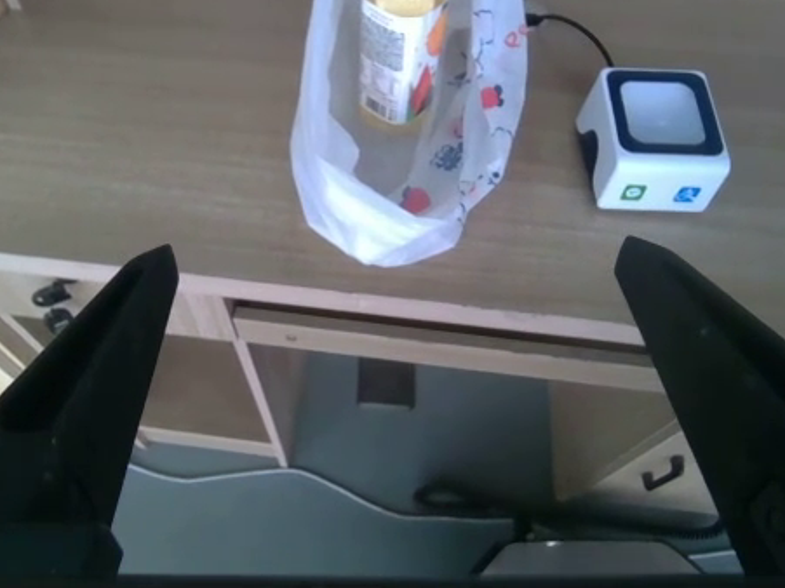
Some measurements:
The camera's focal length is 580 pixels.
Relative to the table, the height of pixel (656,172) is 0.047 meters.
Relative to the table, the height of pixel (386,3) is 0.130 meters.
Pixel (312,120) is 0.108 meters above the table.
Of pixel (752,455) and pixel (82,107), pixel (82,107) is lower.
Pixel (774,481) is 0.303 meters above the table.
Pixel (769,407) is 0.307 meters above the table.
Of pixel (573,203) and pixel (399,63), pixel (573,203) is lower.
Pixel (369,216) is 0.080 meters above the table.
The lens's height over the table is 0.386 meters.
